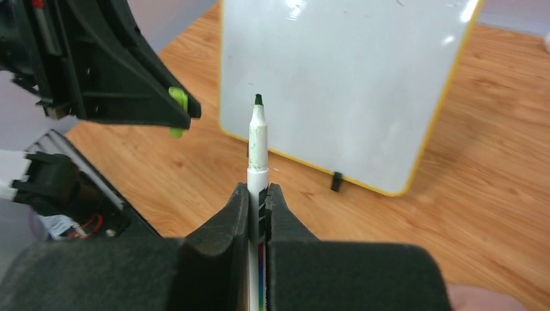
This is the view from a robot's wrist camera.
Prompt: Camera-wise, the point at (47, 129) or the point at (360, 203), which is closer? Format: JSON
Response: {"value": "point at (360, 203)"}

Prompt: Camera-wise, the whiteboard at pixel (338, 84) or the white marker at pixel (257, 139), which is closer? Format: JSON
Response: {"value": "white marker"}

Prompt: Camera-wise, the point at (128, 169) or the point at (393, 215), which is closer? Format: JSON
Response: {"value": "point at (393, 215)"}

Prompt: Camera-wise, the point at (533, 26) or the point at (28, 107), which is closer? Format: JSON
Response: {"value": "point at (533, 26)"}

Prompt: what is distance of the point at (172, 141) to the camera
(in inches) Format: JSON
Response: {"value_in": 23.2}

